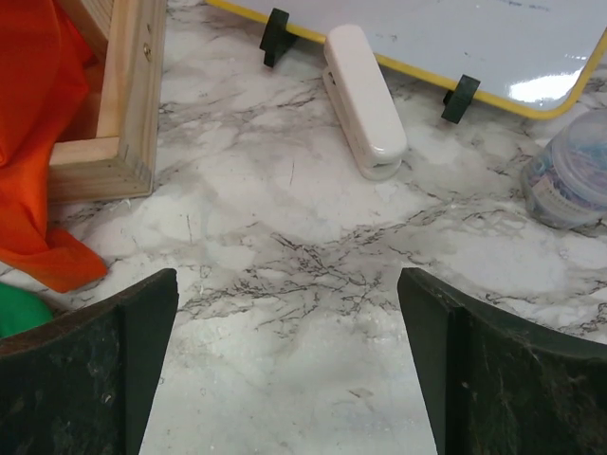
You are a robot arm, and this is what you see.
| the white label along-axis offset from fingertips | 85mm |
| lateral correction for the white label | right |
